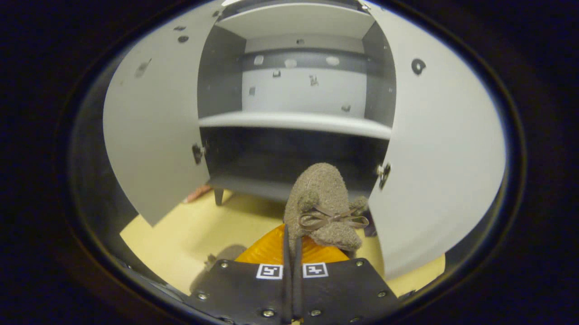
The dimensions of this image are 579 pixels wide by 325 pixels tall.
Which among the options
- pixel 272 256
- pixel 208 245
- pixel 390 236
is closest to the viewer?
pixel 272 256

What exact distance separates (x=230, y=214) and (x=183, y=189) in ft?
0.583

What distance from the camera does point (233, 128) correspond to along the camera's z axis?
49.5 cm

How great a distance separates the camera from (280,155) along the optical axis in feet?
1.813

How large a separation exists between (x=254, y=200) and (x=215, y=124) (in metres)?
0.302

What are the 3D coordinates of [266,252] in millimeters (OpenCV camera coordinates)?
(-17, 70, 86)

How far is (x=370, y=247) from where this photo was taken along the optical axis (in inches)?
11.41

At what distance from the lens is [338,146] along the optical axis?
0.536 meters

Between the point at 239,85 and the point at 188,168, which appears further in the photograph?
the point at 239,85

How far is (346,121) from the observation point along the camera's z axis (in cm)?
31.7

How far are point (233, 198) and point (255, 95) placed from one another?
45.7cm

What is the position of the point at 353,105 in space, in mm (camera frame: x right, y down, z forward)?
(235, -251, 461)

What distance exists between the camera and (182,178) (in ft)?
0.912

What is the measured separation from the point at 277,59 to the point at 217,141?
0.420 m

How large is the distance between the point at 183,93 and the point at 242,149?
37.3cm

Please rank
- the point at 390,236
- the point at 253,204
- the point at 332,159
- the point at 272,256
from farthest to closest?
the point at 332,159 → the point at 253,204 → the point at 390,236 → the point at 272,256

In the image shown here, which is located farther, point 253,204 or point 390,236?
point 253,204

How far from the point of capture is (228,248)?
10.11 inches

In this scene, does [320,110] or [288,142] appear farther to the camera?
[288,142]

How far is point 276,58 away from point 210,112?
0.351 metres

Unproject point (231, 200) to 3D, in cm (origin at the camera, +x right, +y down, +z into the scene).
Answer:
(-20.4, 13.8, 46.1)

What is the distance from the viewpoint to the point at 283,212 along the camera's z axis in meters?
0.425

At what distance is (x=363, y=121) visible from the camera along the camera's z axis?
357 millimetres
